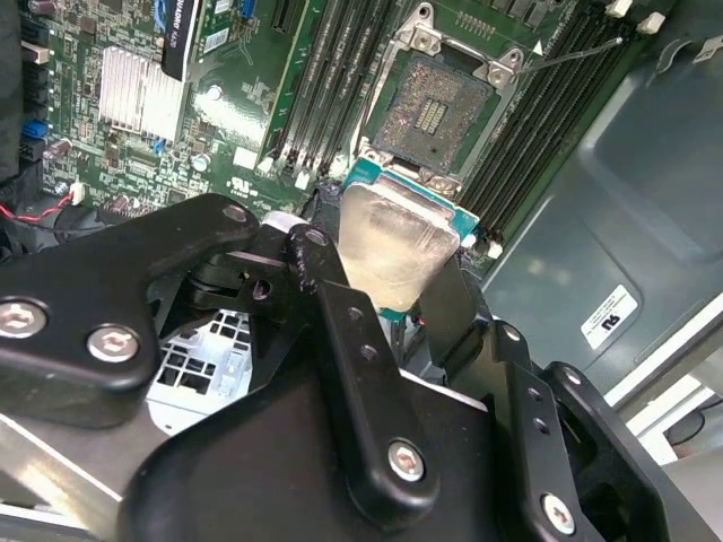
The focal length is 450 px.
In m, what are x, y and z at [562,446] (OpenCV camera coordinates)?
(0.038, 0.033, 0.082)

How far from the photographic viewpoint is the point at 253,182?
0.950 feet

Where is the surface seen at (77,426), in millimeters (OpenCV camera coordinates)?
(-37, 20, 58)

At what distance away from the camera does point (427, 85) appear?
0.824ft

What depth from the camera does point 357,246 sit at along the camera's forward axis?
0.480 feet

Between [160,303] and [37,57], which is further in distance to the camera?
[37,57]

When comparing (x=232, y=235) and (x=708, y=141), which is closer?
(x=232, y=235)

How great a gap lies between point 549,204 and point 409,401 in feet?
0.808

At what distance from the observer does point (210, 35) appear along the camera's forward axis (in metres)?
0.189

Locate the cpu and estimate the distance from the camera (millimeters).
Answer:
(395,242), 145 millimeters

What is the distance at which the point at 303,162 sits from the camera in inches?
10.82

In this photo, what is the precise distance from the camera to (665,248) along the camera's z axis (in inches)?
7.49

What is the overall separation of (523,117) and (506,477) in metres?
0.235

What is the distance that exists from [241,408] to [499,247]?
259 mm

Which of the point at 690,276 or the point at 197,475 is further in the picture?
the point at 690,276

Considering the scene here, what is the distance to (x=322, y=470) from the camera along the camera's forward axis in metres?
0.062

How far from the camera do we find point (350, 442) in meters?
0.064

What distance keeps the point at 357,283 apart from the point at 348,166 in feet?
0.480
